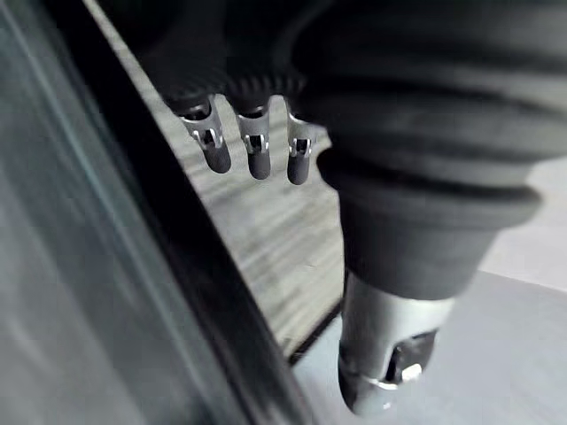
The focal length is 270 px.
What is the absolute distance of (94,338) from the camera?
89 mm

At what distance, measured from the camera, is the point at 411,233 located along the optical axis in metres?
0.06

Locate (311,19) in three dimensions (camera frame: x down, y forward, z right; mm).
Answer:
(-36, 48, 4)

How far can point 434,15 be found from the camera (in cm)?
4.0

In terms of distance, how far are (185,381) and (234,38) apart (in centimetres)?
10.6

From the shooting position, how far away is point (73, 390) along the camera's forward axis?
0.07 metres

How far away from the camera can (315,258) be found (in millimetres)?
1008

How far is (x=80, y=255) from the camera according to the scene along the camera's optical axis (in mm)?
67

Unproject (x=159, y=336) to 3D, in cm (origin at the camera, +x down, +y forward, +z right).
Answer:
(4.1, 9.8, -4.7)

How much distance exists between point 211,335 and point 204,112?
0.393ft

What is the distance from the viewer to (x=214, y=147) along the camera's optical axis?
17.4 centimetres

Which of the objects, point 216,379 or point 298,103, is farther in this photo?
point 216,379

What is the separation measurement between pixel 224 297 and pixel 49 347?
46 mm

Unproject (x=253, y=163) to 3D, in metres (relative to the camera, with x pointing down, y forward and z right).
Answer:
(-0.043, 0.198, -0.026)

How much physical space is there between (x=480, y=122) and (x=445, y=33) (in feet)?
0.05

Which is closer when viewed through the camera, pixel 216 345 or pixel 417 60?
pixel 417 60

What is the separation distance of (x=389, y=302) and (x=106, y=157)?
0.10 metres

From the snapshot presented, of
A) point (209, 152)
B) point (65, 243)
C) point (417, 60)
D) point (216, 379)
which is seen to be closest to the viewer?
point (417, 60)

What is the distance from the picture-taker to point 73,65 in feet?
0.26

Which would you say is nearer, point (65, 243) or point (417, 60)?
point (417, 60)

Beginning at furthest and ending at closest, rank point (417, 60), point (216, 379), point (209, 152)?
point (209, 152) > point (216, 379) > point (417, 60)

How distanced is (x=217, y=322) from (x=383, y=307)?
5.1 cm

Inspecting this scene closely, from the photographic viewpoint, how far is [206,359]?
0.09 m
